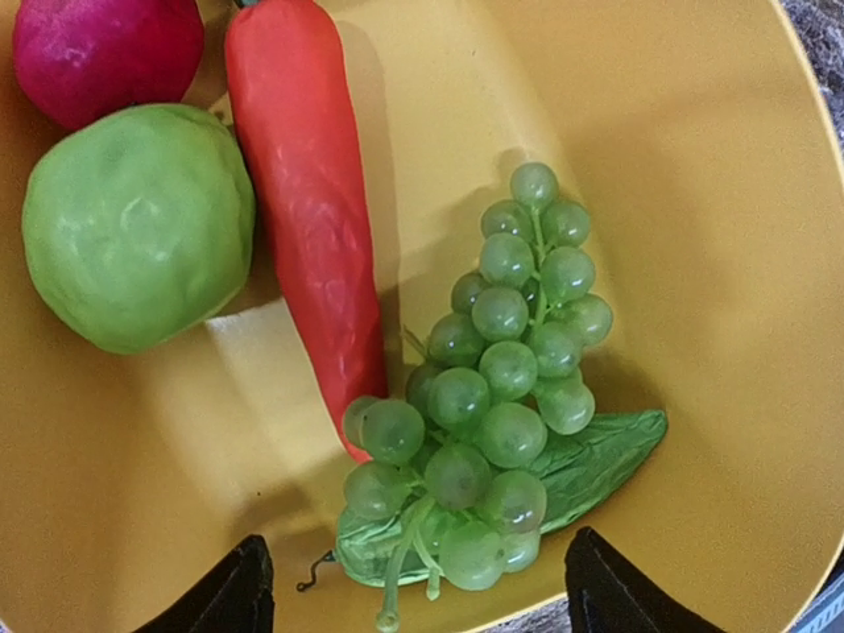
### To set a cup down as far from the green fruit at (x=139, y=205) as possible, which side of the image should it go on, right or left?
Right

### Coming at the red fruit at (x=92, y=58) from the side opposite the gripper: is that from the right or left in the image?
Left

